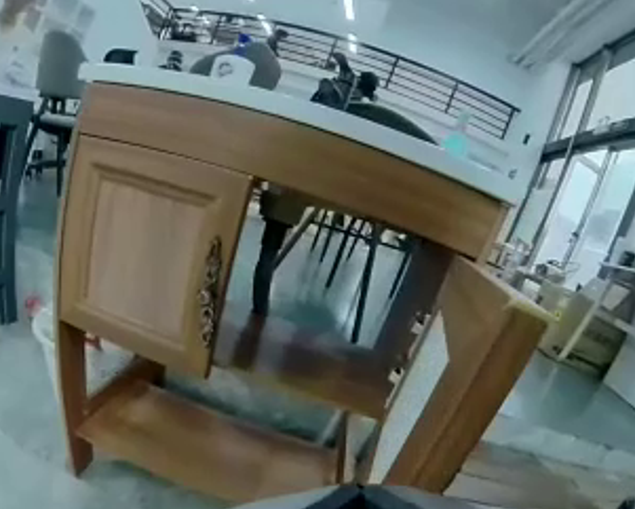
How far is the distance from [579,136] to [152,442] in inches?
216.12

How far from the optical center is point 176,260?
40.3 cm

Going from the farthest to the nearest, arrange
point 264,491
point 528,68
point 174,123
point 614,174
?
point 528,68
point 614,174
point 264,491
point 174,123

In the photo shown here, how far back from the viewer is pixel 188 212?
1.292 feet

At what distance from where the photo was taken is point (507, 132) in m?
5.720

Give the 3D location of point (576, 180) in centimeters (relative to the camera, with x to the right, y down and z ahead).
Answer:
(344.7, -118.3, 358.4)

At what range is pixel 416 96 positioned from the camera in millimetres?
5964

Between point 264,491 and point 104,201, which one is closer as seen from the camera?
point 104,201

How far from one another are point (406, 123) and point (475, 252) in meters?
0.634

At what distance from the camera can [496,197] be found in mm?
332

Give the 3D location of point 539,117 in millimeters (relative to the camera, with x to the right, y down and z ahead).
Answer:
(3862, -2680, 4950)

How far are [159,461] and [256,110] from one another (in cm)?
62.3

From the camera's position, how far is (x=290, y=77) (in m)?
6.081

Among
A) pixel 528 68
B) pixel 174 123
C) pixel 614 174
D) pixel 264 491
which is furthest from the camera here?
pixel 528 68

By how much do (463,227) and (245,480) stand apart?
0.598 meters

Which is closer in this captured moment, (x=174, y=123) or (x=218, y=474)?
(x=174, y=123)

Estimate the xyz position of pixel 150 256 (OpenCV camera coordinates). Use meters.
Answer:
(-0.220, -0.003, 0.409)

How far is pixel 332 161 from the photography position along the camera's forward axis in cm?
36.2

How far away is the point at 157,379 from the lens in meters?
0.805

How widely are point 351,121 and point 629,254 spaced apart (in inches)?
83.41

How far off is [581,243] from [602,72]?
3002 mm

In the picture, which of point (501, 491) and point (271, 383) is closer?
point (271, 383)

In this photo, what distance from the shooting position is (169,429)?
0.596m
